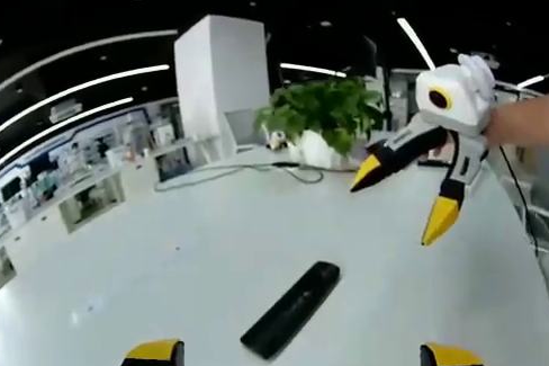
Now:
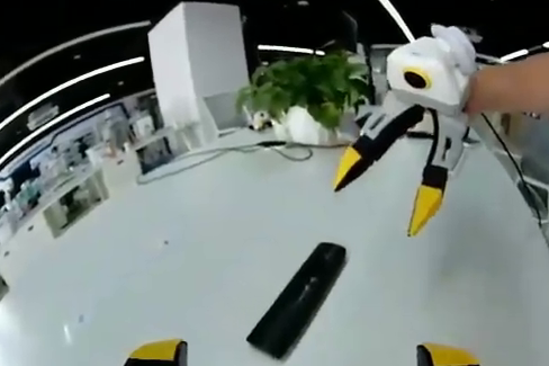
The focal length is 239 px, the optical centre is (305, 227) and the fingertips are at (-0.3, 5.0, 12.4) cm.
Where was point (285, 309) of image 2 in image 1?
[278, 316]
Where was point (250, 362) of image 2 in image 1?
[243, 362]
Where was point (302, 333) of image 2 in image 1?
[291, 338]
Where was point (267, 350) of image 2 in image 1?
[257, 351]
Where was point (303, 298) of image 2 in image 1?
[295, 309]
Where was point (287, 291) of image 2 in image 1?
[283, 300]
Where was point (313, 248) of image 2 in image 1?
[311, 265]
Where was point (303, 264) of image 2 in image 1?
[301, 277]
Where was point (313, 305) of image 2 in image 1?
[304, 315]
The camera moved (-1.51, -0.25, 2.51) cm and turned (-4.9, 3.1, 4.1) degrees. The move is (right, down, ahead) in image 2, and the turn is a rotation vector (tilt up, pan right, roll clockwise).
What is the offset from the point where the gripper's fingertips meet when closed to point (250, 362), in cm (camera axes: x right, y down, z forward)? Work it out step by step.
Same point in image 1: (243, 362)
Lens distortion: too large to triangulate
Estimated depth ≈ 18.0 cm
Right of the camera ≈ -4.8 cm
Down from the camera ≈ 11.7 cm
From the fingertips = (right, down, depth) − fingertips = (-4.8, 11.7, 18.0) − (-0.3, 5.0, 12.4) = (-4.5, 6.7, 5.6) cm
Is that point where the fingertips would close? no
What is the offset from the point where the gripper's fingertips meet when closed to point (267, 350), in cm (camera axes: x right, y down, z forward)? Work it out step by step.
Same point in image 1: (257, 351)
Lens distortion: too large to triangulate
Estimated depth ≈ 17.7 cm
Right of the camera ≈ -3.2 cm
Down from the camera ≈ 10.2 cm
From the fingertips = (right, down, depth) − fingertips = (-3.2, 10.2, 17.7) − (-0.3, 5.0, 12.4) = (-2.9, 5.2, 5.3) cm
Is that point where the fingertips would close? no
